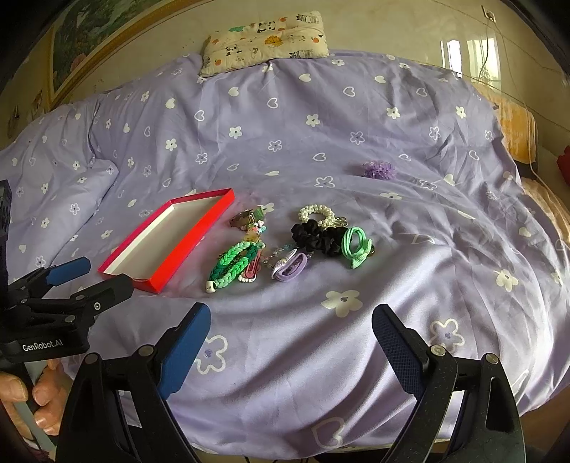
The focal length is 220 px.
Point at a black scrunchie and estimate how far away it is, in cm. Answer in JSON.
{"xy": [309, 237], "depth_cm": 29.0}
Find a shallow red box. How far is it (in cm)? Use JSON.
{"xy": [157, 248], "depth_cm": 38.2}
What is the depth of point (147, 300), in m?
0.220
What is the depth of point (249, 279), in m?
0.263
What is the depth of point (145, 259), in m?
0.358
